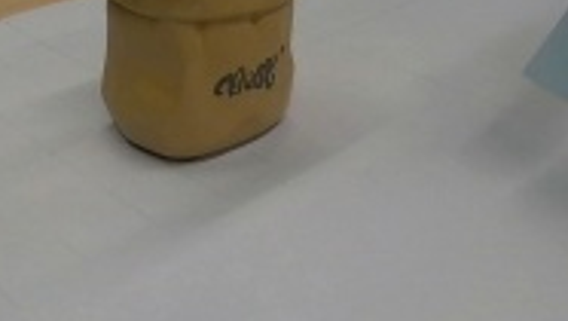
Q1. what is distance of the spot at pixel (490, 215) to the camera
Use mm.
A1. That's 260 millimeters.

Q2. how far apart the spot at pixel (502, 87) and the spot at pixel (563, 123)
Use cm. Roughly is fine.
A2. 4 centimeters

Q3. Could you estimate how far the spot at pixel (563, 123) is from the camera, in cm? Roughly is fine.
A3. The camera is 33 centimeters from the spot at pixel (563, 123).

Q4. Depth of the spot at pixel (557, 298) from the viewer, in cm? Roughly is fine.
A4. It's 22 centimeters away.

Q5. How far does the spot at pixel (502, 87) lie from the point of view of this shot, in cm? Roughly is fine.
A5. The camera is 36 centimeters from the spot at pixel (502, 87).

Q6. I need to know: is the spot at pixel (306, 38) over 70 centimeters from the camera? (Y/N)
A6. N.

